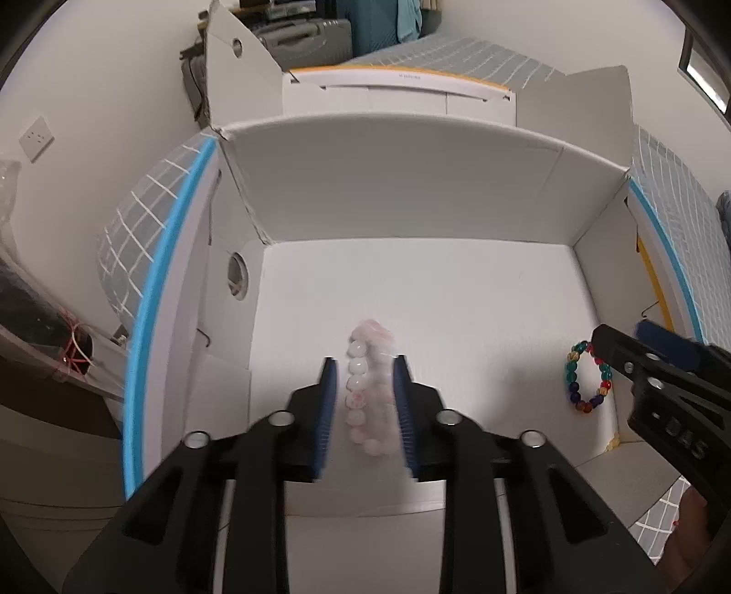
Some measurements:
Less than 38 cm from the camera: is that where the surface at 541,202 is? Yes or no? Yes
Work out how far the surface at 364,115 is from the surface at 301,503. 24.9 cm
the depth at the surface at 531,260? 23.7 cm
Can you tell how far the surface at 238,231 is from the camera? 17.9 cm
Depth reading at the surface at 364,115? 13.6 cm
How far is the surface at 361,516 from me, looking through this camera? 15.0 cm
